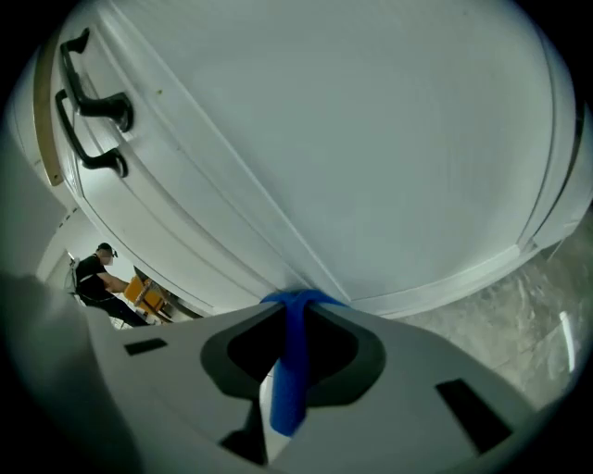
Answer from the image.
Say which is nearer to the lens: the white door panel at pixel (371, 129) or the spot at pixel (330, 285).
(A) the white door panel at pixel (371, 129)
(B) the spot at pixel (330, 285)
A
